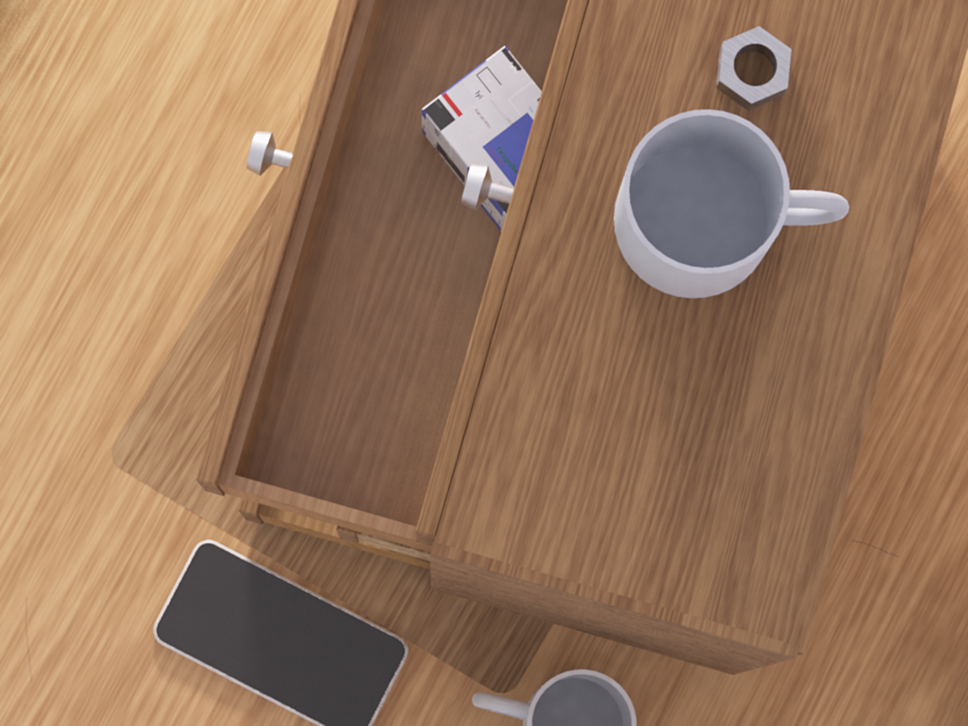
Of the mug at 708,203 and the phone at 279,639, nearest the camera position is the mug.
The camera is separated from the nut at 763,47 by 178 centimeters.
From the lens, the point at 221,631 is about 211 centimeters away.
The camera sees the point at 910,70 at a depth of 179 centimeters.
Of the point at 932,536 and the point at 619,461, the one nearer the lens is the point at 619,461.
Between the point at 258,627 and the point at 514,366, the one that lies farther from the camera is the point at 258,627.
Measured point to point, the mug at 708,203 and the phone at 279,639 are 51 centimeters apart.
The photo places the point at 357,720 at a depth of 211 centimeters.
